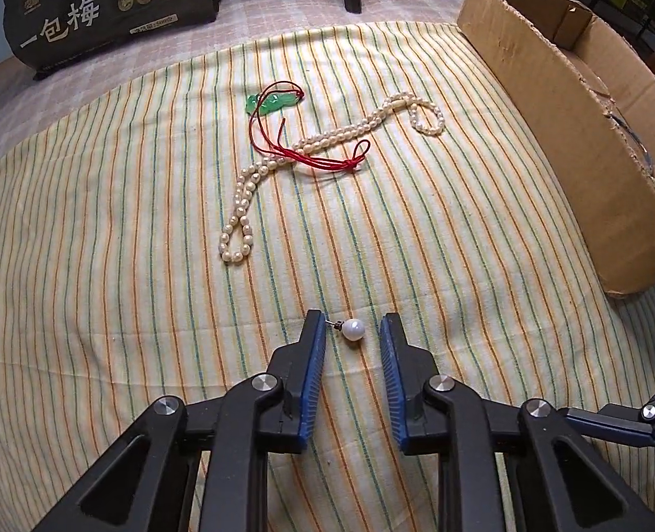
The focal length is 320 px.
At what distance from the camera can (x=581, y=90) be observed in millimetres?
104

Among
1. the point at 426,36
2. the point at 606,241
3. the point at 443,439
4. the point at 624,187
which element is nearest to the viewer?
the point at 443,439

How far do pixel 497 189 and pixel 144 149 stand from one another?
195mm

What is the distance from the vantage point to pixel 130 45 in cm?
19.4

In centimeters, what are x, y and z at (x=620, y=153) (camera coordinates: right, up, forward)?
(13.3, 4.8, 9.4)

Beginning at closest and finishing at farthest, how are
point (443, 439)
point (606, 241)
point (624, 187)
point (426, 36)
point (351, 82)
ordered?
point (443, 439) → point (624, 187) → point (606, 241) → point (351, 82) → point (426, 36)

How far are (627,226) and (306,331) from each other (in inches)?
6.11

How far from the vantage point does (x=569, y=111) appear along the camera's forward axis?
12.1cm

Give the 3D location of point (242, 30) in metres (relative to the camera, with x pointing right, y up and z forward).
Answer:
(-0.070, 0.181, 0.196)

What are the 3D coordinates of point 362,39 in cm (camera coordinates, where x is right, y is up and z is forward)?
(2.2, 15.9, 18.6)

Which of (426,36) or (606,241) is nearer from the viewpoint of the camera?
(606,241)

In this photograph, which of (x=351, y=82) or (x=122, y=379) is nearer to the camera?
(x=122, y=379)

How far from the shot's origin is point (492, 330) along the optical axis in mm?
124

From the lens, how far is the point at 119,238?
0.445 feet

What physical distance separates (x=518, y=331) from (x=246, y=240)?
126 millimetres

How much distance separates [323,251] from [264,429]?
0.08m

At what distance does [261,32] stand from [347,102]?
0.11 metres

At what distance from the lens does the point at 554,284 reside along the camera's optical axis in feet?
0.43

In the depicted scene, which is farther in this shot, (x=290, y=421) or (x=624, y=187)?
(x=624, y=187)

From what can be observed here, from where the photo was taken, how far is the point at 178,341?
12.1cm

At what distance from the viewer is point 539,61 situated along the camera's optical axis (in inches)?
4.96

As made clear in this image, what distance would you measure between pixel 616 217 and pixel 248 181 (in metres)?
0.18

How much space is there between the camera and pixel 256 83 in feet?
0.55
